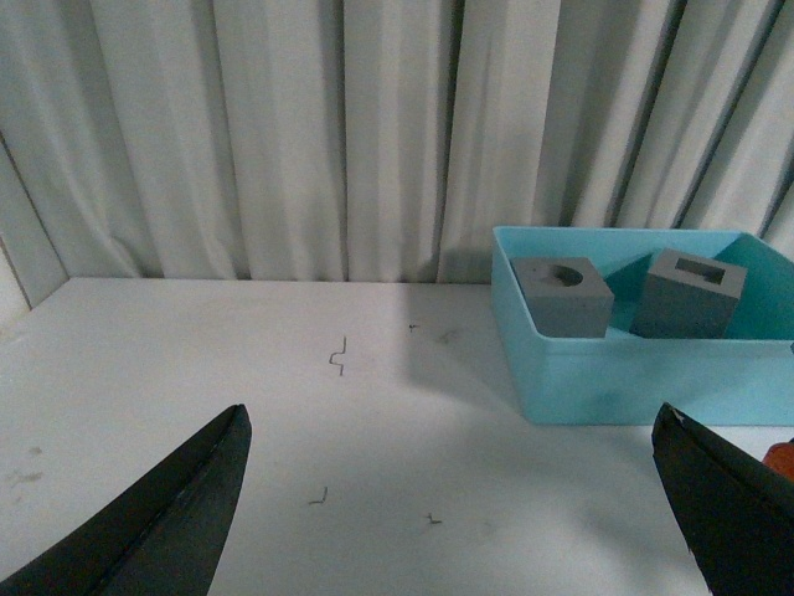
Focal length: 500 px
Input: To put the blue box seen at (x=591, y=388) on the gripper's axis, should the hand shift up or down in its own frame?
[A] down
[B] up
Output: A
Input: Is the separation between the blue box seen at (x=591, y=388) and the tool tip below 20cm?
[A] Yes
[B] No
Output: B
